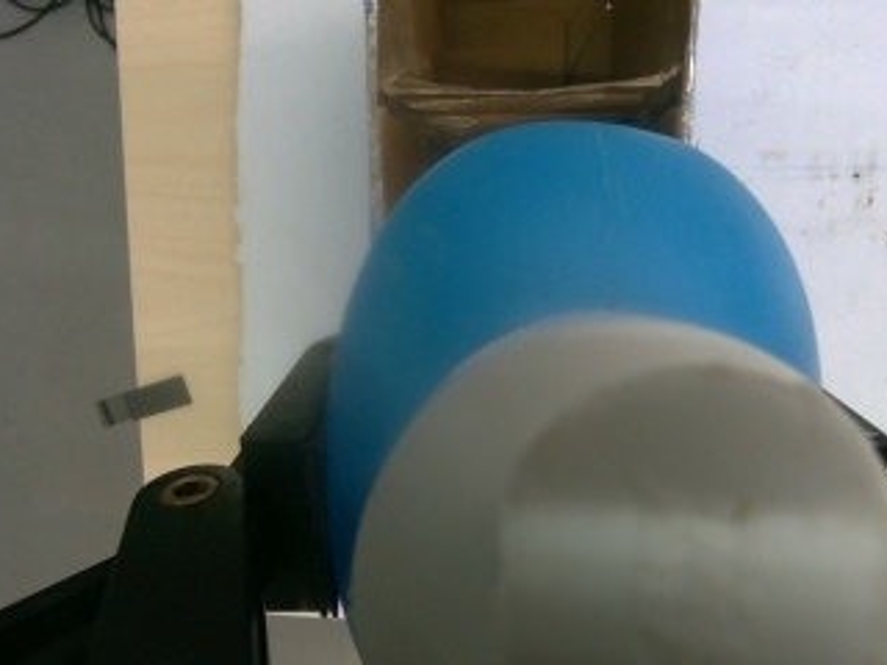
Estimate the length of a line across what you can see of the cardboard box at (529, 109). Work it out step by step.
Physical size ~ 10.2 cm
Endpoints: (375, 109), (686, 109)
Size in the image = 686 - 375 = 311 px
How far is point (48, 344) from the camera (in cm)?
107.3
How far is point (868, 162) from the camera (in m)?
0.349
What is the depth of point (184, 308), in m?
0.402
